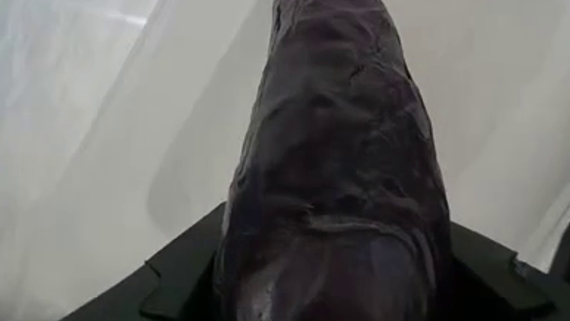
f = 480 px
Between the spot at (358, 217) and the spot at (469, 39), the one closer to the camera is the spot at (358, 217).
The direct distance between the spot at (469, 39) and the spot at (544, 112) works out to 4 cm.
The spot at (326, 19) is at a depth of 9 cm.
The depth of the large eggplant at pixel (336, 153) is 7 cm.
